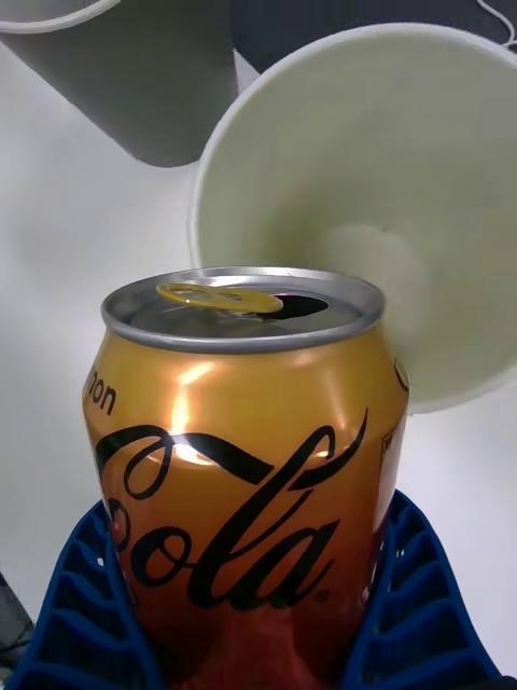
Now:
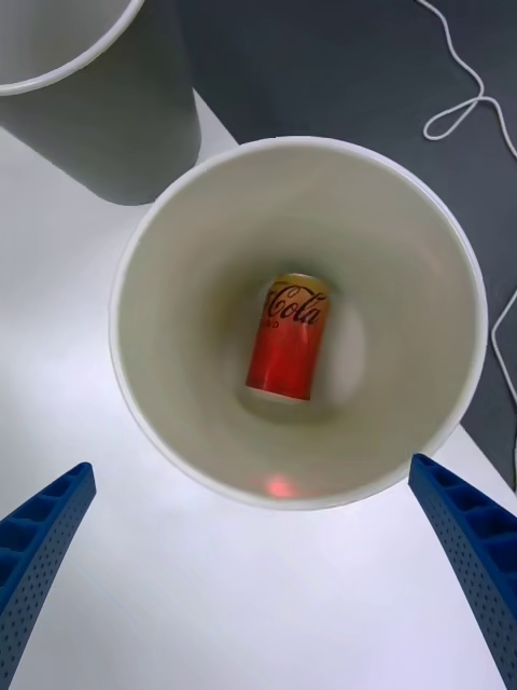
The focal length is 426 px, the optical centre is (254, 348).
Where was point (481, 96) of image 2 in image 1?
[512, 40]
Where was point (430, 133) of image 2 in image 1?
hidden
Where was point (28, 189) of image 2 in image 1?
[67, 162]
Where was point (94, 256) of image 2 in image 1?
[137, 221]
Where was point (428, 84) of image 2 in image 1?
hidden
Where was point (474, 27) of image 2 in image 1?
out of view
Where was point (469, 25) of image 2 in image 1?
out of view
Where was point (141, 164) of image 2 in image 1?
[182, 114]
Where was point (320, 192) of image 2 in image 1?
[386, 98]
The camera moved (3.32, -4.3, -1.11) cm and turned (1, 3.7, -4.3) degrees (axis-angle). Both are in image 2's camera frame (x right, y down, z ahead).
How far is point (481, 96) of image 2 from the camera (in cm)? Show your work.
In image 1: (512, 40)
Lens distortion: too large to triangulate
Depth ≈ 143.3 cm
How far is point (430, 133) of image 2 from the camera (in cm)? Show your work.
In image 1: hidden, so can't triangulate
Depth ≈ 143.0 cm
